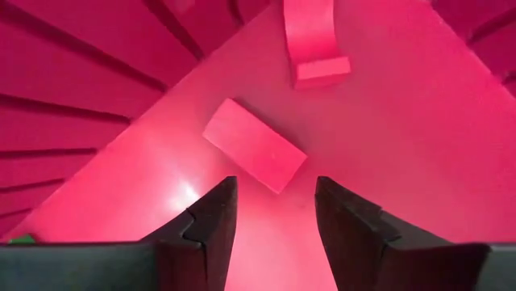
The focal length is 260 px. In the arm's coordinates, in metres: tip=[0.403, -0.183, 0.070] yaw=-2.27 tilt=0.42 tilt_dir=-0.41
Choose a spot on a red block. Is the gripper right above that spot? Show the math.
Red block: pixel (254, 145)
Going straight down, the gripper lands at: (283, 180)
Error right in the picture ≈ -0.018 m
Error up in the picture ≈ 0.021 m
Picture right, in the arm's axes = (cos(yaw), sin(yaw)) = (cos(-2.27), sin(-2.27)) = (-0.644, -0.765)
Picture up, in the arm's axes = (-sin(yaw), cos(yaw)) = (0.765, -0.644)
Move = error right · picture right + error up · picture up = -0.018 · (-0.644, -0.765) + 0.021 · (0.765, -0.644) = (0.028, 0.000) m
New position = tip + move = (0.403, -0.183) + (0.028, 0.000) = (0.431, -0.183) m
Distance to move = √(0.028² + 0.000²) = 0.028 m
Lined up (within 0.02 m)? 0.028 ≥ 0.02, so no
